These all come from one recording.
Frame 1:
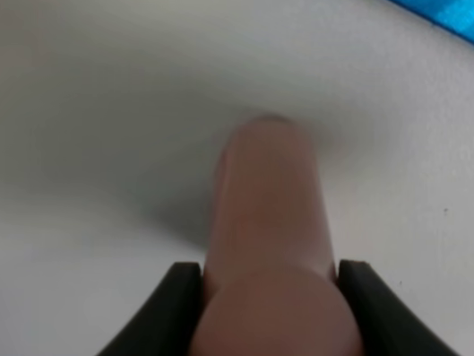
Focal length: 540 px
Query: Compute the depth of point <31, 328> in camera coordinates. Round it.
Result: Depth: 10 centimeters.
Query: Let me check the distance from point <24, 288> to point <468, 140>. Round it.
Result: roughly 12 centimeters
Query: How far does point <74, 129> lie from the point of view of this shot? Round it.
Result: Estimated at 17 centimeters.
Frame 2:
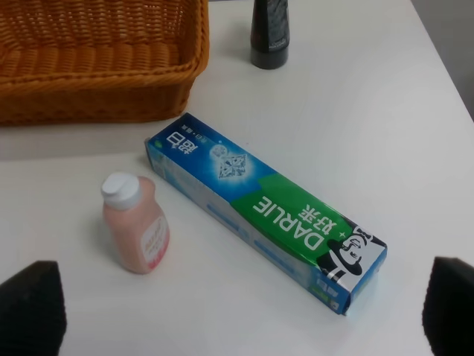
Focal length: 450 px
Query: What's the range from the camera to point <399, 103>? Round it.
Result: It's 51 centimeters away.
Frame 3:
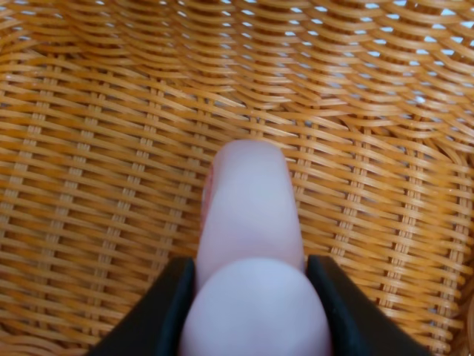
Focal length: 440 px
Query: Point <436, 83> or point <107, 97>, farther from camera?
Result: That's point <107, 97>.
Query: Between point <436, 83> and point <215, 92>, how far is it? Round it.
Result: Roughly 9 centimeters in a straight line.
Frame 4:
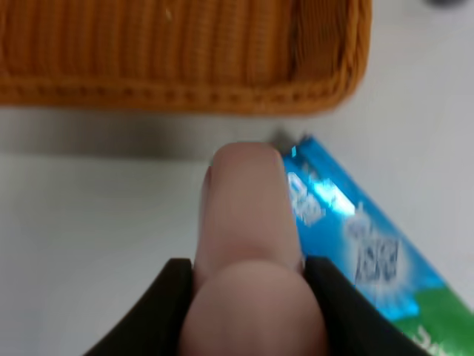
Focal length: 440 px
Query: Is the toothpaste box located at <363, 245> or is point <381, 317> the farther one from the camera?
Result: That's the toothpaste box located at <363, 245>.
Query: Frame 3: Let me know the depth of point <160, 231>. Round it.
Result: Estimated at 19 centimeters.
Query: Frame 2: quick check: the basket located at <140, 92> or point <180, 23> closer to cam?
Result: The basket located at <140, 92> is nearer the lens.
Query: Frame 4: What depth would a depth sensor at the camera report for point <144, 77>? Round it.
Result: Depth: 33 centimeters.
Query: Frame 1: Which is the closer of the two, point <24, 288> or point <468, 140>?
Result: The closer one is point <24, 288>.
